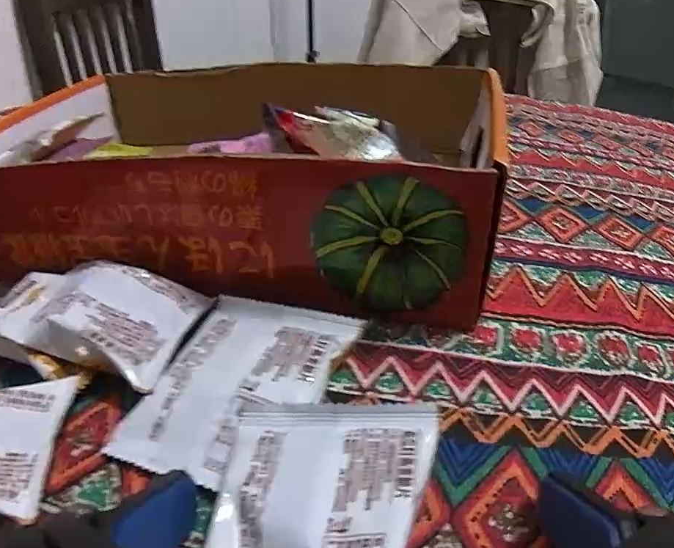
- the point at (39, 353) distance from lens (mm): 188
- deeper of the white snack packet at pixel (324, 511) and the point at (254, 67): point at (254, 67)
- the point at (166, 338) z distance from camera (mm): 196
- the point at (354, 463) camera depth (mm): 141
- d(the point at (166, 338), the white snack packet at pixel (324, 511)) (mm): 98
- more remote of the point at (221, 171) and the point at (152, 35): point at (152, 35)
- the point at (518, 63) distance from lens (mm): 1150
